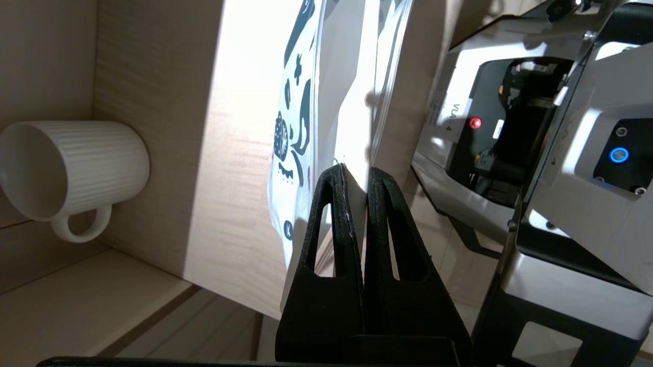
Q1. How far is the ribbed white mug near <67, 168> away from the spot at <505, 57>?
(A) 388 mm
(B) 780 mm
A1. B

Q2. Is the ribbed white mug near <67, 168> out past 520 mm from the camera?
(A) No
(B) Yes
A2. A

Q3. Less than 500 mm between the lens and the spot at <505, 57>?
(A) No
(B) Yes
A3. A

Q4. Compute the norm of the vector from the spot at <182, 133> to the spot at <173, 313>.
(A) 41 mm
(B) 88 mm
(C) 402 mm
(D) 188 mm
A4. D

